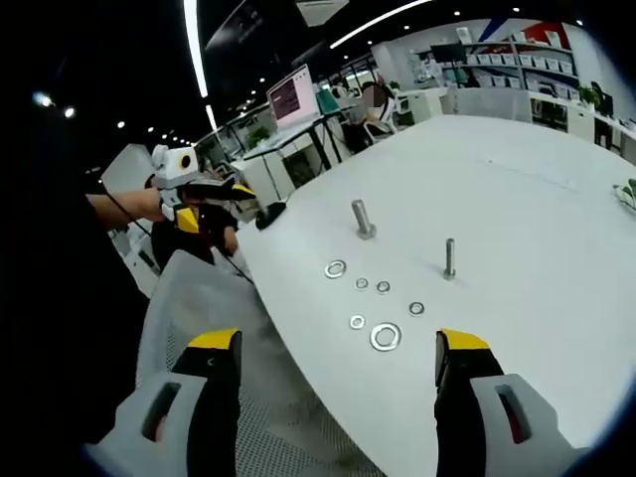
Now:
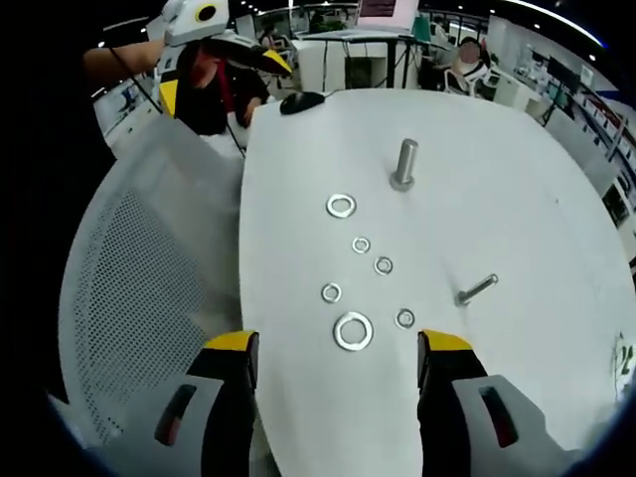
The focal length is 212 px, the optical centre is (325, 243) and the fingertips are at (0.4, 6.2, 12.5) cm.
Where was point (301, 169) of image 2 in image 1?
[296, 261]
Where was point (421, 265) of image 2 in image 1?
[408, 272]
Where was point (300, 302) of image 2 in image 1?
[338, 340]
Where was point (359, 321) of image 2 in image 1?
[386, 328]
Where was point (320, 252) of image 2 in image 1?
[336, 303]
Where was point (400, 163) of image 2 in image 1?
[359, 219]
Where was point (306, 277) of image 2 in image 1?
[335, 322]
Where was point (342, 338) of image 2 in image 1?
[379, 345]
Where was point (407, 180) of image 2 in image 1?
[370, 228]
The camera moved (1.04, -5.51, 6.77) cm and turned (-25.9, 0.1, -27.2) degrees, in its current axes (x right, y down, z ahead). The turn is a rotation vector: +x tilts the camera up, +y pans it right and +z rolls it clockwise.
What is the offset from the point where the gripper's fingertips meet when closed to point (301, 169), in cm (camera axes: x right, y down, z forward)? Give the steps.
Same point in image 1: (296, 261)
Lens distortion: too large to triangulate
Depth ≈ 28.5 cm
Right of the camera ≈ -3.4 cm
Down from the camera ≈ -10.5 cm
From the fingertips = (right, down, depth) - fingertips = (-3.4, -10.5, 28.5) - (0.4, 6.2, 12.5) = (-3.8, -16.7, 16.0) cm
Between the fingers? no
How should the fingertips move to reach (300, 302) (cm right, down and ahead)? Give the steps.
Same point in image 1: (338, 340)
Lens distortion: too large to triangulate
Depth ≈ 19.0 cm
Right of the camera ≈ -2.3 cm
Down from the camera ≈ 5.5 cm
From the fingertips = (right, down, depth) - fingertips = (-2.3, 5.5, 19.0) - (0.4, 6.2, 12.5) = (-2.7, -0.7, 6.5) cm
Between the fingers? no
